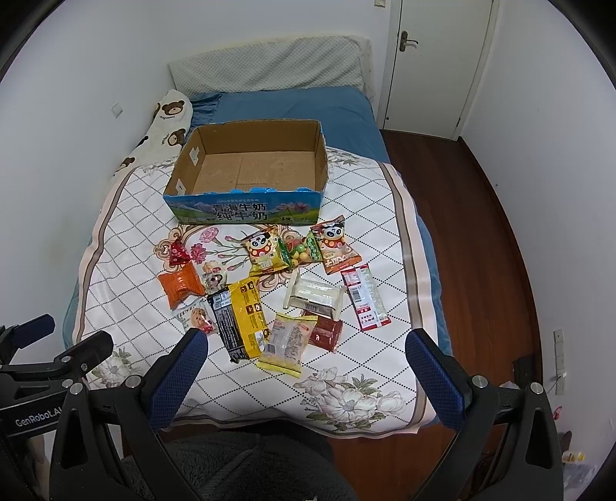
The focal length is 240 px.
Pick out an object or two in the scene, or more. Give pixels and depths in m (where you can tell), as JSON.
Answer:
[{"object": "cardboard box", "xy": [250, 207], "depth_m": 0.483}, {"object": "quilt", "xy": [127, 238], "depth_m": 0.508}, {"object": "yellow clear packet", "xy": [287, 343]}, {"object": "dark red packet", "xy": [327, 333], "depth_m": 0.443}]

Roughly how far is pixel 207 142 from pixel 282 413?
2.250 feet

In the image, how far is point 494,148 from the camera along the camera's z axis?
1.355 meters

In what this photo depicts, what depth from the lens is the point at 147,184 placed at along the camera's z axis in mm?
574

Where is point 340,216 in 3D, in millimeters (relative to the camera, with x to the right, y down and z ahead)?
(78, -105, 547)

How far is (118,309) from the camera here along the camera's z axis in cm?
42.7

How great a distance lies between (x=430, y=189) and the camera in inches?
61.37

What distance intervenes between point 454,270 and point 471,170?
115.6 centimetres

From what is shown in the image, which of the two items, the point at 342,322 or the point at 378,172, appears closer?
the point at 342,322

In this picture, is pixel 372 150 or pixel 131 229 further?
pixel 372 150

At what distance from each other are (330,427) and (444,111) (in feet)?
7.984

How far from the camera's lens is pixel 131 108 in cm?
99.8

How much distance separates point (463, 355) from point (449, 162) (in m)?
1.604

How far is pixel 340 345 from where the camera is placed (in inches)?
17.02

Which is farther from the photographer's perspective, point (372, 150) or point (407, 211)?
point (372, 150)

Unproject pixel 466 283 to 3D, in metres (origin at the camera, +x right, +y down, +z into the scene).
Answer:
(0.990, 0.132, 1.237)

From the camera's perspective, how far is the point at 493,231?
1.407 m

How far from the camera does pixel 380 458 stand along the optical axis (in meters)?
0.840
